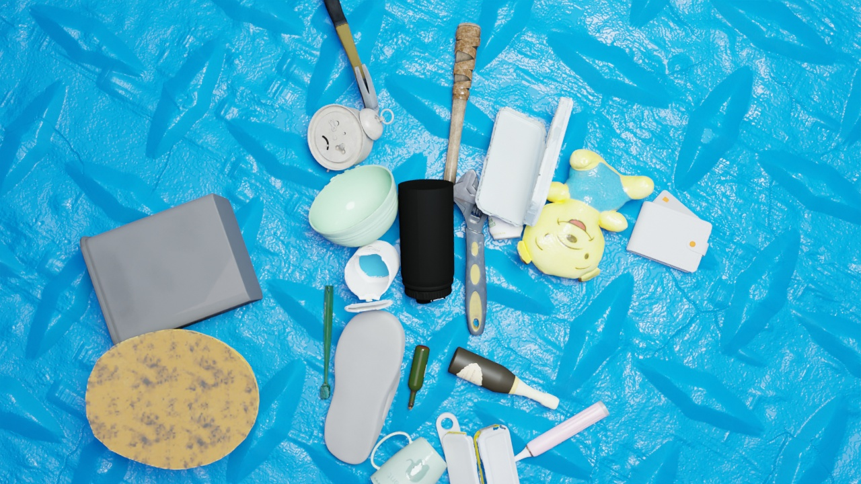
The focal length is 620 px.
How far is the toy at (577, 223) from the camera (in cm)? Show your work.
Edges: (613, 167), (543, 273)
Actual size across the view ≈ 20.4 cm
Size in the image = √((613 − 543)² + (273 − 167)²) = 127 px
Depth = focal length × actual size / size in the image = 620 × 20.4 / 127 = 99.6 cm
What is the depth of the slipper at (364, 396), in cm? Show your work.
Edges: (376, 310), (351, 464)
Actual size across the view ≈ 25.4 cm
Size in the image = √((376 − 351)² + (464 − 310)²) = 156 px
Depth = focal length × actual size / size in the image = 620 × 25.4 / 156 = 100.9 cm
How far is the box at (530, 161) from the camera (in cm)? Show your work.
Edges: (560, 98), (524, 224)
Actual size across the view ≈ 20.6 cm
Size in the image = √((560 − 524)² + (224 − 98)²) = 131 px
Depth = focal length × actual size / size in the image = 620 × 20.6 / 131 = 97.5 cm
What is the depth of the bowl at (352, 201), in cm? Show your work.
Edges: (309, 208), (397, 208)
Actual size across the view ≈ 14.1 cm
Size in the image = 397 − 309 = 88 px
Depth = focal length × actual size / size in the image = 620 × 14.1 / 88 = 99.3 cm
